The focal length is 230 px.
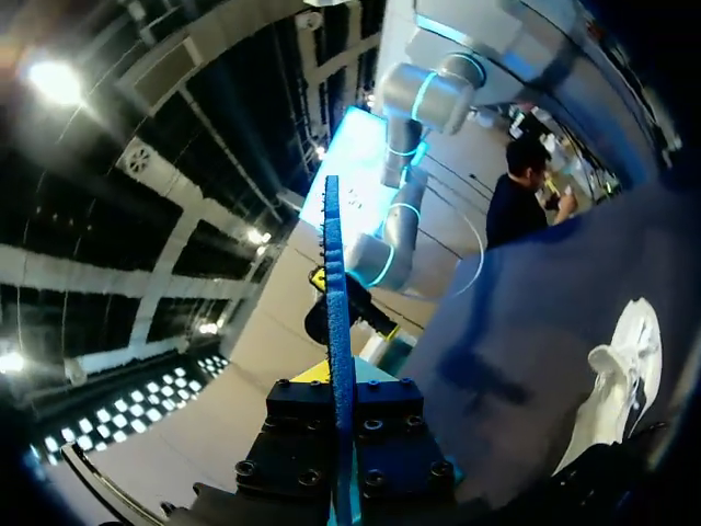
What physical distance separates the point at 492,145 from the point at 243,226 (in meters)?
5.305

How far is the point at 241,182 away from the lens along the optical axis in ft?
14.374

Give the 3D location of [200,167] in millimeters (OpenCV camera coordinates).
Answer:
(-2675, -1846, 3294)

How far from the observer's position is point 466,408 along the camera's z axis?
42.6cm

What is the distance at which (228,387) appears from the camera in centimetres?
216.3

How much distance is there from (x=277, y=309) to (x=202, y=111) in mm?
3465

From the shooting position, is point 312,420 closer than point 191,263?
Yes

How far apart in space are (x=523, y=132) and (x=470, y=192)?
97.1 cm

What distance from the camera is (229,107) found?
9.764ft

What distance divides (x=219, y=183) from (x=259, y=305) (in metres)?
3.038

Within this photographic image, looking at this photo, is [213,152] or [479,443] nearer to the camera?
[479,443]

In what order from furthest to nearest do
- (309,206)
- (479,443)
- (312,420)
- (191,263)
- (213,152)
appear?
1. (191,263)
2. (213,152)
3. (309,206)
4. (479,443)
5. (312,420)

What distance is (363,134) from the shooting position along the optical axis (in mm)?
1485

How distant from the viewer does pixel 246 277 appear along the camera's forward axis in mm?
6184

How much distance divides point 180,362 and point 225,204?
4417 mm

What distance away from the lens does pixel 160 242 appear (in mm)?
3258

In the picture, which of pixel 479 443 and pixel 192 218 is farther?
pixel 192 218

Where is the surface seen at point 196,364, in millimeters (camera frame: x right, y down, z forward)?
(-4262, 2686, 5093)

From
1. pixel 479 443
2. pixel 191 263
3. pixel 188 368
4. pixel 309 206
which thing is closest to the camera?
pixel 479 443

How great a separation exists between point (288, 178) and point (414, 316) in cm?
495.9

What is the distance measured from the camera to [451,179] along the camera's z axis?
6.979 feet

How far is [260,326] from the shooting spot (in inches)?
94.54

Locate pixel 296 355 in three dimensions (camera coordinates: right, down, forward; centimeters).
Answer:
(-57.0, 95.2, 237.6)
